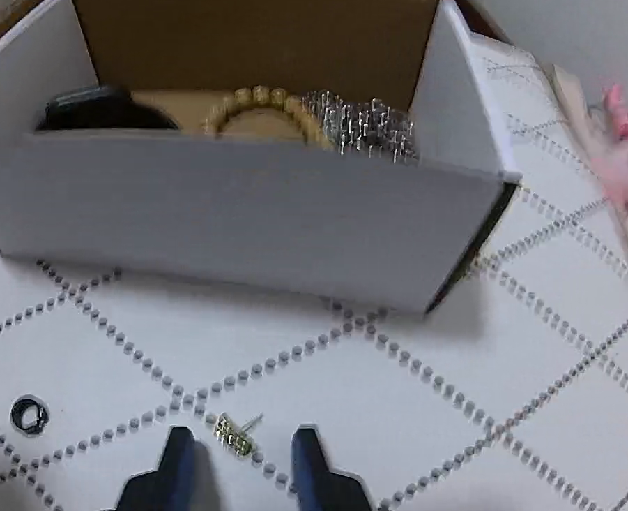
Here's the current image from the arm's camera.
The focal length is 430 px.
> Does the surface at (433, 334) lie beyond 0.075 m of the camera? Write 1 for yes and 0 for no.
1
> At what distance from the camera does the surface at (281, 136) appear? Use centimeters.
19.3 cm
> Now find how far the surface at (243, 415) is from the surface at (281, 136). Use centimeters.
12.3 cm
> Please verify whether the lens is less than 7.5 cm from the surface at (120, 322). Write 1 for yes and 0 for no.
0
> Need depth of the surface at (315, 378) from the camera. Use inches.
5.3 in
